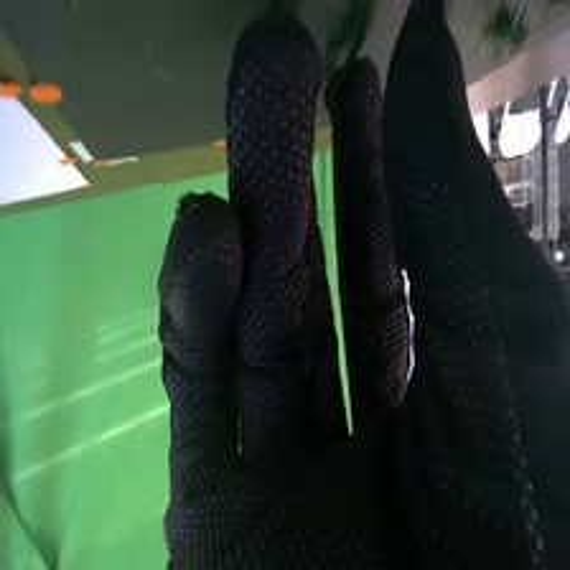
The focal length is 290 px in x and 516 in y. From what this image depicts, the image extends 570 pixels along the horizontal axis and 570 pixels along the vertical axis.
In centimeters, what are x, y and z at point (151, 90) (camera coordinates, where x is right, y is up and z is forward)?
(-8.2, 6.5, 17.2)

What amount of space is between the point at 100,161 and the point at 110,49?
132 millimetres

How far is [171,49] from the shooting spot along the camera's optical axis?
14.5cm

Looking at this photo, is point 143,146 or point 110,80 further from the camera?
point 143,146

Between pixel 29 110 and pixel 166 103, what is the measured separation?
0.235 feet

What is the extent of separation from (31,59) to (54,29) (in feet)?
0.070

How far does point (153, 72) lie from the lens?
0.157 meters

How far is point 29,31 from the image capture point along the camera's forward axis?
11.5 centimetres

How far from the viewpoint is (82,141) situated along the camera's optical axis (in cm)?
20.2

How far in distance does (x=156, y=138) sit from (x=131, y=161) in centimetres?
4.6

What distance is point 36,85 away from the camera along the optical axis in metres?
0.141

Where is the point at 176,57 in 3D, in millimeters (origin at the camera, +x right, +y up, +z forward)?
(-58, 67, 151)

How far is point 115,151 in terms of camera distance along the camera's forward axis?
0.232 metres

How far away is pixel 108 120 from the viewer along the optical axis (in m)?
0.188

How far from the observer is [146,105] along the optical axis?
18.5 centimetres

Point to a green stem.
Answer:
[347,36]
